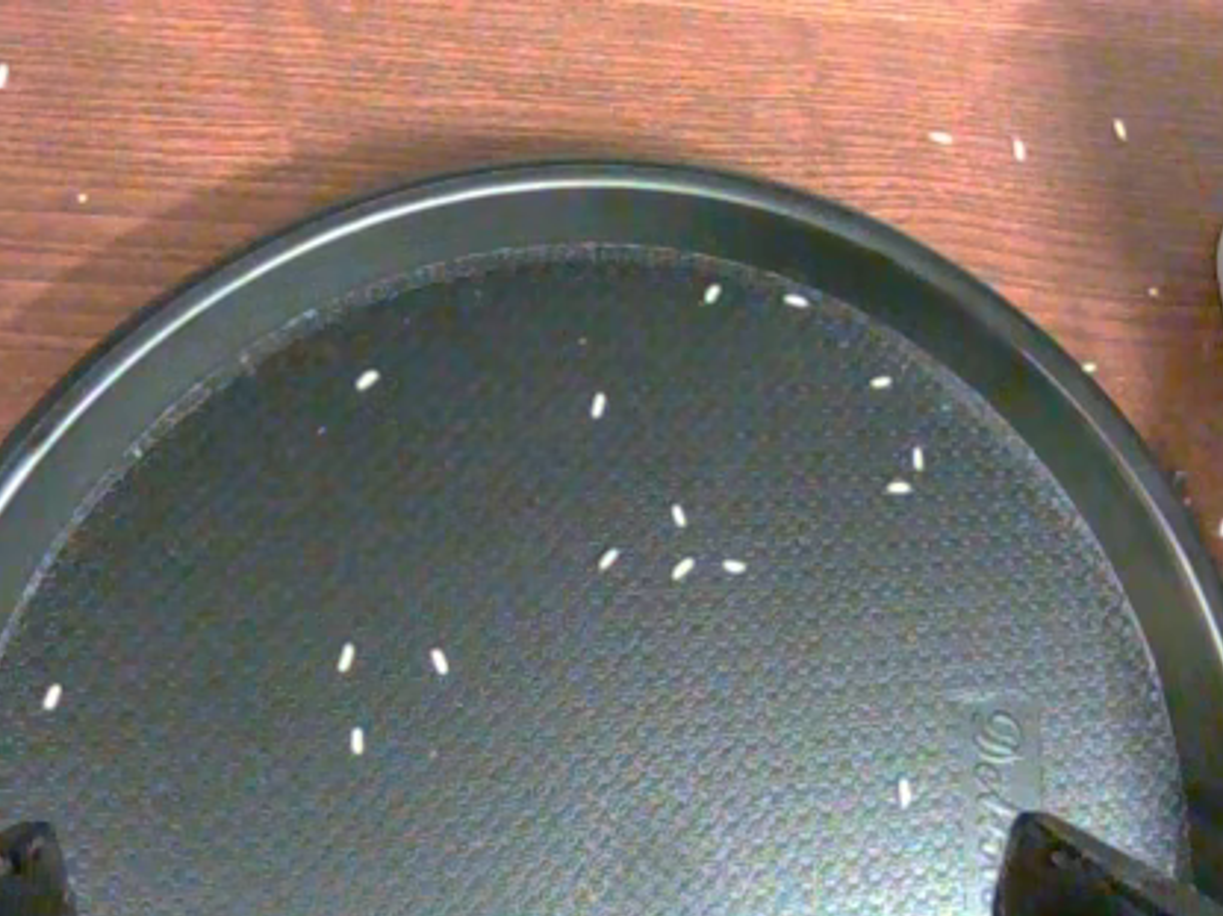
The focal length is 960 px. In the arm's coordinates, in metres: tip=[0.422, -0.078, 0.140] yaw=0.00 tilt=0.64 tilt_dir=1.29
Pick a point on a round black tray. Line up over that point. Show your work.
Round black tray: at (484, 888)
Going straight down, the gripper lands at: (418, 756)
Error right in the image ≈ 0.018 m
Error up in the image ≈ -0.032 m
Image right, in the arm's axes = (cos(yaw), sin(yaw)) = (cos(0.00), sin(0.00)) = (1.000, 0.000)
Image up, in the arm's axes = (-sin(yaw), cos(yaw)) = (0.000, 1.000)
Move = error right * image right + error up * image up = 0.018 * (1.000, 0.000) + (-0.032) * (0.000, 1.000) = (0.018, -0.032) m
Target = tip + move = (0.422, -0.078) + (0.018, -0.032) = (0.440, -0.110) m
Length of the move = sqrt(0.018^2 + (-0.032)^2) = 0.037 m
Lined up before the move (within 0.02 m)? 0.037 >= 0.02, so no
